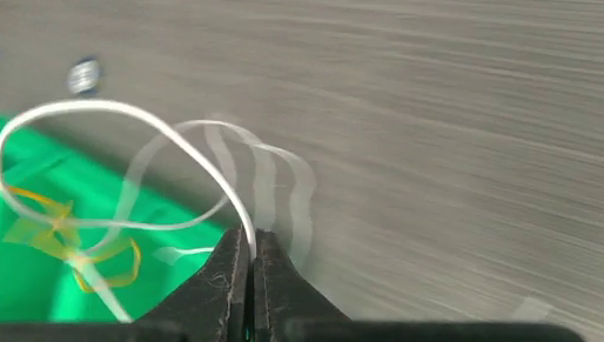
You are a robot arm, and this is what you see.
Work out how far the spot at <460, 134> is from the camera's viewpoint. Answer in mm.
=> 283 mm
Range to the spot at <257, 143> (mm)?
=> 350 mm
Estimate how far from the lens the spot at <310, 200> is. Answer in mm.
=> 326 mm
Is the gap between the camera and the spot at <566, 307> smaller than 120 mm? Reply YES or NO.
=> NO
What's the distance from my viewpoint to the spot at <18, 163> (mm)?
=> 405 mm
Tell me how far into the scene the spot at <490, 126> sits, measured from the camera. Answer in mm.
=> 275 mm
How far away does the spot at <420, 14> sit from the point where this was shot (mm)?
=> 298 mm
